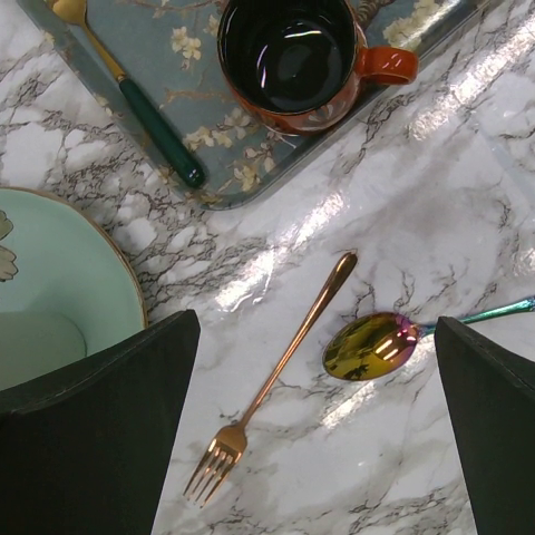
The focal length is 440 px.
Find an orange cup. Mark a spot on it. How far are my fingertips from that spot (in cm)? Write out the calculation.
Where the fingertips would meet: pixel (311, 328), depth ≈ 14.9 cm
Orange cup: pixel (297, 58), depth ≈ 26.6 cm
Forward = object depth - fingertip depth = 26.6 - 14.9 = 11.7 cm
Right of the fingertips ≈ -1.4 cm
Down from the fingertips ≈ -15.0 cm
Distance = √(forward² + right² + down²) = √(11.7² + (-1.4)² + (-15.0)²) = 19.1 cm
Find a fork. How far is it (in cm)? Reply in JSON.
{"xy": [224, 451], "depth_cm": 32.3}
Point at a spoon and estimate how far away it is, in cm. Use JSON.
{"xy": [378, 342], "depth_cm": 27.6}
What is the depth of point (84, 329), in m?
0.313
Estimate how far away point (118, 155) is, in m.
0.306
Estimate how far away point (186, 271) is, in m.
0.311
